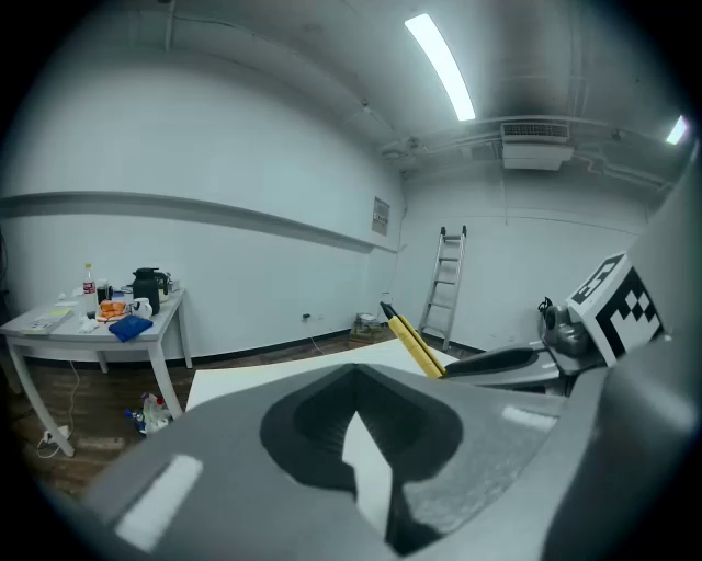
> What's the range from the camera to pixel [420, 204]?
2508 mm
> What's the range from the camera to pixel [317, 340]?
2083 mm
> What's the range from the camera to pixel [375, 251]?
2525 mm
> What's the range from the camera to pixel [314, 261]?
1919 mm
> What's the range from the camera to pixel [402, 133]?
1709 mm
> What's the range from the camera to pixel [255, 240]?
1436 mm
